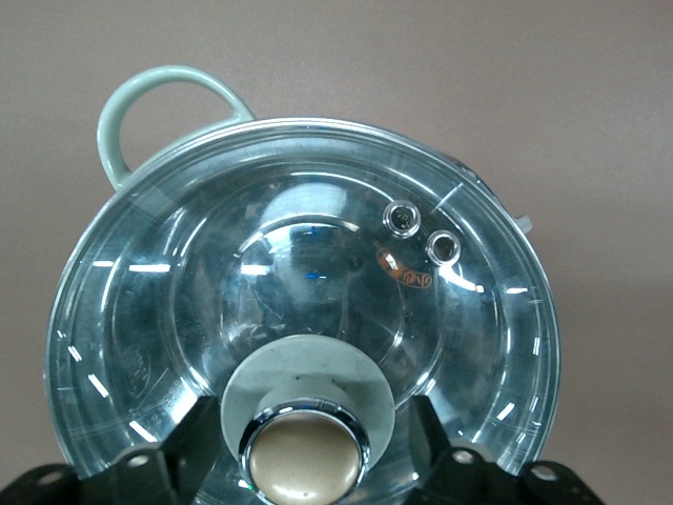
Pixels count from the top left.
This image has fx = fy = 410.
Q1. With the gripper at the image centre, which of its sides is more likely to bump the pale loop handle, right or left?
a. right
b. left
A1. b

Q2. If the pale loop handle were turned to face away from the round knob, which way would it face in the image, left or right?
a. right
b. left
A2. b

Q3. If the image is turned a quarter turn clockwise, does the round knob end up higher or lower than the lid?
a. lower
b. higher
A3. a

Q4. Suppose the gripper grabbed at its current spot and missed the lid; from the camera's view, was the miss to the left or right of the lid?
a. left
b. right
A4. b

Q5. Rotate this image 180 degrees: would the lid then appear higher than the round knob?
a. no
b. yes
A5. a

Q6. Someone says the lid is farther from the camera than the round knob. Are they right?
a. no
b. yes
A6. b

